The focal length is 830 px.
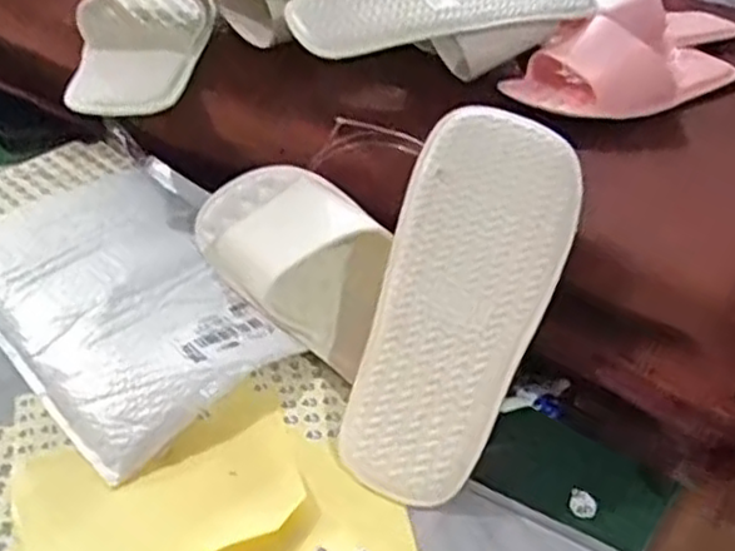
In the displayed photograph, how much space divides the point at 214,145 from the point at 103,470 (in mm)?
309

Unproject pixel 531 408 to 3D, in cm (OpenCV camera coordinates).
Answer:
(11.1, 9.0, 56.8)

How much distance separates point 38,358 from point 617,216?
1.447 feet

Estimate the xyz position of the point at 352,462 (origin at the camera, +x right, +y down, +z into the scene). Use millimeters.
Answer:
(-9, 116, 514)

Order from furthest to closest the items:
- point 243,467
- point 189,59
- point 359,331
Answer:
point 189,59
point 359,331
point 243,467

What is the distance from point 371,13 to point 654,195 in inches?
10.73

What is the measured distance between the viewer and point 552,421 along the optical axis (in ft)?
1.84

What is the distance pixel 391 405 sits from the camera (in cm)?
51.2

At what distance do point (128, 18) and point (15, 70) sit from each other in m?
0.13

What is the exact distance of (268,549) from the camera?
47.2 centimetres

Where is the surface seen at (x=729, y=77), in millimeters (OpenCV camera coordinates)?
(321, -176, 746)

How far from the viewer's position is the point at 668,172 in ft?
2.17

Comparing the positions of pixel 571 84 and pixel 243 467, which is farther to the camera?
pixel 571 84

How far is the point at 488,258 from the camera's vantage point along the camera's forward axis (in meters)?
0.53

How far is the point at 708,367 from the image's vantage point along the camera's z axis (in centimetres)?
50.2

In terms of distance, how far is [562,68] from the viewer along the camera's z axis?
689 millimetres

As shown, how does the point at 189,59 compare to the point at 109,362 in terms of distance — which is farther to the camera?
the point at 189,59

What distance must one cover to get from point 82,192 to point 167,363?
0.750 ft

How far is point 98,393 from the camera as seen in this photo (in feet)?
1.77

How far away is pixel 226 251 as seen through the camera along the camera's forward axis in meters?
0.60

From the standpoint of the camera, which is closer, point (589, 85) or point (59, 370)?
point (59, 370)

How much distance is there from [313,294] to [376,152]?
0.375 feet

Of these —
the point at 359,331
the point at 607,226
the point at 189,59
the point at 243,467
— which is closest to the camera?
the point at 243,467
